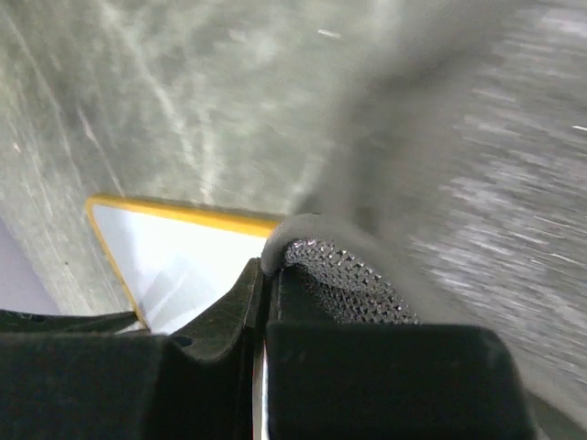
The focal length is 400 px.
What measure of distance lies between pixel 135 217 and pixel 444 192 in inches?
7.75

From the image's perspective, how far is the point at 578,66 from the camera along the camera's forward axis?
0.070m

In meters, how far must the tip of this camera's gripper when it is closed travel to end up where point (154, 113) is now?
0.088

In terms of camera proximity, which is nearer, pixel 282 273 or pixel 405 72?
pixel 405 72

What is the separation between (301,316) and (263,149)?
0.225 ft

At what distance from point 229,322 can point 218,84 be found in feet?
0.286

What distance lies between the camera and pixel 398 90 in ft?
0.313

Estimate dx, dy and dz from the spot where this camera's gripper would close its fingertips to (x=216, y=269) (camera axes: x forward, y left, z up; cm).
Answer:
(5.2, 3.2, -0.7)

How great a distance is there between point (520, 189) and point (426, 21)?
4.2 centimetres

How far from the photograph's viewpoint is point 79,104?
0.222 metres

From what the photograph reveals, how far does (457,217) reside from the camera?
10.1cm

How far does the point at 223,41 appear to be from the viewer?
12.6 centimetres

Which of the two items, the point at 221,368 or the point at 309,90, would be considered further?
the point at 309,90

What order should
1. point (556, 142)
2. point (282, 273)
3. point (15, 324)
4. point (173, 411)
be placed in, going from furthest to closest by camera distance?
point (15, 324)
point (282, 273)
point (556, 142)
point (173, 411)

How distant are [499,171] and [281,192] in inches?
2.88

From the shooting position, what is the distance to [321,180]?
12.6 centimetres

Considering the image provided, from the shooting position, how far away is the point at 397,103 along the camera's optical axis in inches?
3.82

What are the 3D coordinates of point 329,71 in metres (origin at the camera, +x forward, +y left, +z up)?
(0.105, -0.010, 0.040)

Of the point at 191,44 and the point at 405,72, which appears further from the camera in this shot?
the point at 191,44

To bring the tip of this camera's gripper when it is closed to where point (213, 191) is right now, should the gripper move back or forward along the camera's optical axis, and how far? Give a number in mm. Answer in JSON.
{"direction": "forward", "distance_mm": 23}

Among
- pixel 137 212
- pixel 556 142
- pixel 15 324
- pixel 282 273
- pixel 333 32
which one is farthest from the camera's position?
pixel 15 324

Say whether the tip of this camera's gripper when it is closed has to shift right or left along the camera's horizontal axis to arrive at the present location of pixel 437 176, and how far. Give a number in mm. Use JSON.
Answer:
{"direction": "right", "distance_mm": 43}

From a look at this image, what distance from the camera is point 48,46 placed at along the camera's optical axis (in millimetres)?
212

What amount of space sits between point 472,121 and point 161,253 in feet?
0.653

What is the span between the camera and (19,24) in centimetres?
22.4

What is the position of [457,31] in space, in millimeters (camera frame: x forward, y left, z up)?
(81, -33, 39)

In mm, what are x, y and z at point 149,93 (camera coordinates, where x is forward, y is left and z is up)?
(169, 62, 54)
